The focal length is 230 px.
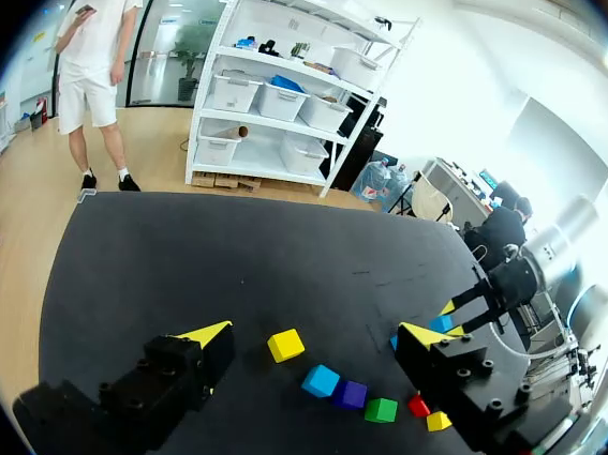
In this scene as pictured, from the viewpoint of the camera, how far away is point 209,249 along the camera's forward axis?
0.318 metres

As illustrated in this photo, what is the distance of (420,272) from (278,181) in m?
1.585

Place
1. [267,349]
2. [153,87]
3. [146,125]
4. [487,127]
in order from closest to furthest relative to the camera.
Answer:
[267,349], [146,125], [153,87], [487,127]

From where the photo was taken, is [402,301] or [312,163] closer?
[402,301]

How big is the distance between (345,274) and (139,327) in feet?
1.099

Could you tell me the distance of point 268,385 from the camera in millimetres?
212

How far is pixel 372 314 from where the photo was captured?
345 millimetres

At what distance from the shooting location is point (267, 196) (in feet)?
5.603

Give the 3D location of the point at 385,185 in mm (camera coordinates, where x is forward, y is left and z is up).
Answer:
(2120, -804, 425)

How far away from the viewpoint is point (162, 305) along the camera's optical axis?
9.04 inches

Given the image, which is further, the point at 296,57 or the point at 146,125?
the point at 146,125

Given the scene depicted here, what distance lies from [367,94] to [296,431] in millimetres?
1710

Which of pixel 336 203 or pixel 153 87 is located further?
pixel 153 87

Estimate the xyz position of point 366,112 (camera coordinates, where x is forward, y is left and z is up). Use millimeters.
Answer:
(1465, -443, 852)

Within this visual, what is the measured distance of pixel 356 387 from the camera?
0.216 m

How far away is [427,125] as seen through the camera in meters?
2.436

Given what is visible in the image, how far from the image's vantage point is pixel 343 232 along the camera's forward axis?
475 mm

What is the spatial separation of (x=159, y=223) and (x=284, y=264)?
21.9 cm

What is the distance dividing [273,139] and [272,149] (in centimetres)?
12.4

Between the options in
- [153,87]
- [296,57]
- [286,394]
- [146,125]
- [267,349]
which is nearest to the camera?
[286,394]

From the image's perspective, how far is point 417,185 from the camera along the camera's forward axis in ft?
5.561

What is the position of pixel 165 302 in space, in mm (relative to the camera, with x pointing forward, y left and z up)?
(234, 176, -91)

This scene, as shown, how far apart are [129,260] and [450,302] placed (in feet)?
1.733
